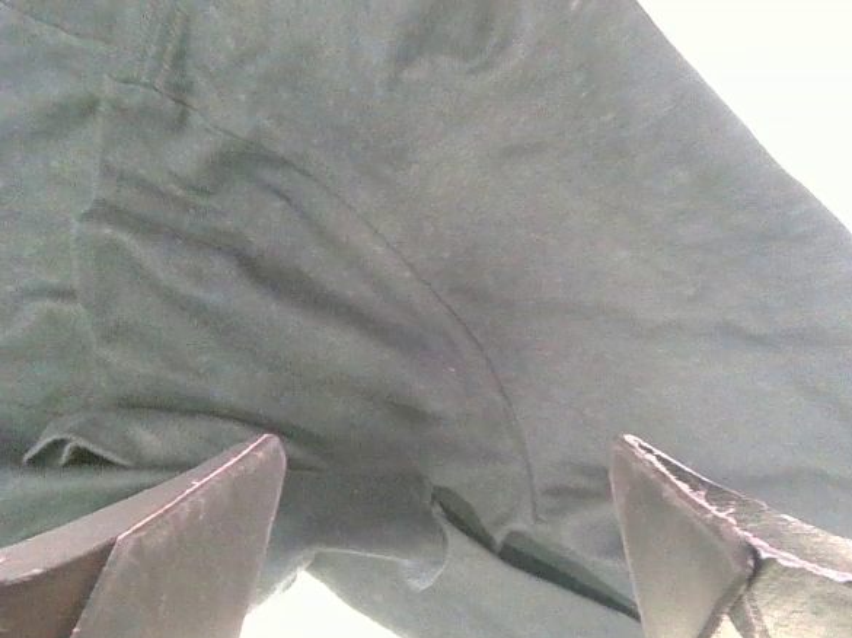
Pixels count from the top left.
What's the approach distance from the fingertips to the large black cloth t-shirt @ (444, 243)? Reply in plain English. In the gripper's forward direction, the gap from the tips to the large black cloth t-shirt @ (444, 243) measures 93 millimeters.
